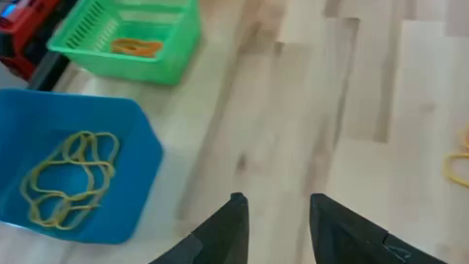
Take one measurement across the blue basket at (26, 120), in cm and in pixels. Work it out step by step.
Physical span ≈ 13.9 cm
Edges: (42, 233), (58, 94)
Span in pixels = √((58 − 42)² + (233 − 94)²) = 140 px
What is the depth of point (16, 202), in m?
0.33
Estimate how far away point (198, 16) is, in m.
0.37
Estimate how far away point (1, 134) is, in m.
0.33
